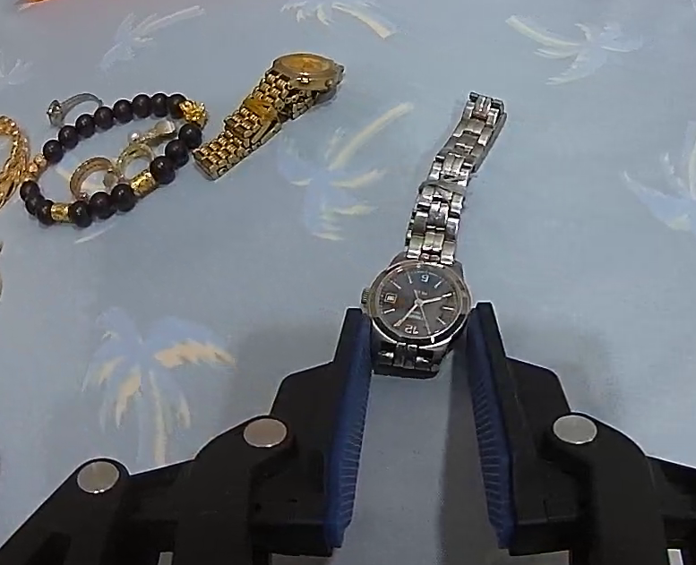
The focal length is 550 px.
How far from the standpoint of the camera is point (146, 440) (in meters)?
0.129

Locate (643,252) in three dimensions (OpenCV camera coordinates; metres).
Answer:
(0.077, -0.006, 0.131)

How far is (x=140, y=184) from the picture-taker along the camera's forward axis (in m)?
0.165

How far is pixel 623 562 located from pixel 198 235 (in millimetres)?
136

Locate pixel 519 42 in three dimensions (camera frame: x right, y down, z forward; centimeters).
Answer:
(6.1, -8.7, 18.1)

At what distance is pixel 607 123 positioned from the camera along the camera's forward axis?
0.510 feet

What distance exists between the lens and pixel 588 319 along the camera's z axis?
126 millimetres

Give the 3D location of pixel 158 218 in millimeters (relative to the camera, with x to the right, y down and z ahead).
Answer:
(-58, -18, 163)

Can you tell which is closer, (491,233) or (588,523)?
(588,523)

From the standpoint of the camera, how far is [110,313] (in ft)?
0.488

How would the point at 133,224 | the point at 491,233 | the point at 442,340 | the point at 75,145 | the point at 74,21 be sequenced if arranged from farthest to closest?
1. the point at 74,21
2. the point at 75,145
3. the point at 133,224
4. the point at 491,233
5. the point at 442,340

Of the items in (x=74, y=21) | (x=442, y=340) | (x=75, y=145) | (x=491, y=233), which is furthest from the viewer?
(x=74, y=21)

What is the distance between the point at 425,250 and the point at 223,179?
6.9 centimetres

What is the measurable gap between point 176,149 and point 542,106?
11.9cm

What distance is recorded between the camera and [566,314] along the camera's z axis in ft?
0.418

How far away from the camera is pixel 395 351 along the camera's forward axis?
0.122 meters

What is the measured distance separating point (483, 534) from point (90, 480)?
0.077 m

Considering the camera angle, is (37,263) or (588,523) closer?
(588,523)

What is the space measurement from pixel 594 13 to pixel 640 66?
0.116 ft

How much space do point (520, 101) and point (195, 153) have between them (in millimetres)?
106

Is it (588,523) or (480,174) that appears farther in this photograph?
(480,174)

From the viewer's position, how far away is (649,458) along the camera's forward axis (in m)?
0.075

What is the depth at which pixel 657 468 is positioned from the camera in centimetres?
7.4
